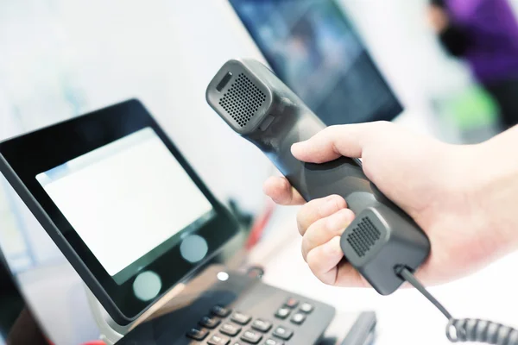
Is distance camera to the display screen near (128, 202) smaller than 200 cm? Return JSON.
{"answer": true}

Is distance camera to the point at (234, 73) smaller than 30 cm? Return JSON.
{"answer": false}

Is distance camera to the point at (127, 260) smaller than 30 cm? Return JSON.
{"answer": false}

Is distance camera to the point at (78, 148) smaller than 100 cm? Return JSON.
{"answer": true}

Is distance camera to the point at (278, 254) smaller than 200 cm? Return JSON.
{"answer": true}

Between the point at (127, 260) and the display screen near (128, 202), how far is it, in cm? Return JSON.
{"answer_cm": 5.8}

